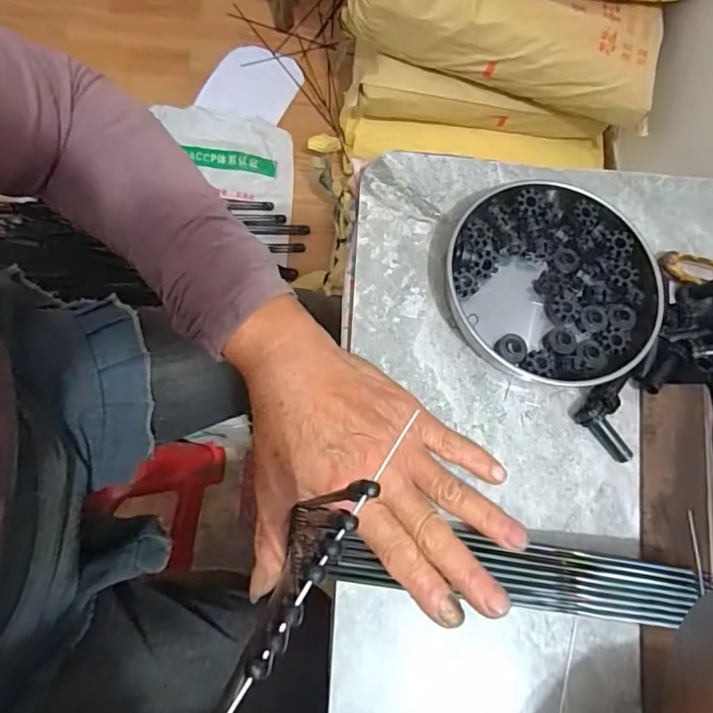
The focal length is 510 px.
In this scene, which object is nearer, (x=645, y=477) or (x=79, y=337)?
(x=645, y=477)

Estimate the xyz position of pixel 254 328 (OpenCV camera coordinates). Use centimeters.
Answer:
(-5.7, -1.7, 28.3)

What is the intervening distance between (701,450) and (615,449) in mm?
45

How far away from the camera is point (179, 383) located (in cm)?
48.1

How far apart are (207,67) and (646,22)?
113.0 centimetres

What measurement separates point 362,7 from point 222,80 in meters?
0.677

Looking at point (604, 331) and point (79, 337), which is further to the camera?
point (79, 337)

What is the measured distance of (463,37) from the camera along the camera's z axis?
2.837 ft

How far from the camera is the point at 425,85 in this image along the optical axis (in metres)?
0.994

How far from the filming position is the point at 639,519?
30.8 cm

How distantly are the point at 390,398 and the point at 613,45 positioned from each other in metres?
0.976

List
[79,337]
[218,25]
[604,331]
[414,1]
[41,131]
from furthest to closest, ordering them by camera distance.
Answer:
[218,25] > [414,1] > [79,337] > [604,331] > [41,131]

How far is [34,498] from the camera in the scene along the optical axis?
36.7 cm

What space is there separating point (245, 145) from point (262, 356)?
3.774 ft

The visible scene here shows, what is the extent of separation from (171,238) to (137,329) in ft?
0.729

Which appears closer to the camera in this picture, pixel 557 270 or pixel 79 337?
pixel 557 270

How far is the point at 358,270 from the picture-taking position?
13.58 inches

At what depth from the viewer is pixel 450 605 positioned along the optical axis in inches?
10.76

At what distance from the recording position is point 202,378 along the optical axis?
48.6 centimetres

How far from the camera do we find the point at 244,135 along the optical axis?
127.6cm

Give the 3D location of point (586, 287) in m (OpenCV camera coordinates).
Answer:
(0.155, -0.048, 0.333)

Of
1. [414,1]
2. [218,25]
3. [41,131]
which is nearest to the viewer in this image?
[41,131]

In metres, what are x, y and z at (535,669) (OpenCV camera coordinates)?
(0.096, 0.165, 0.288)
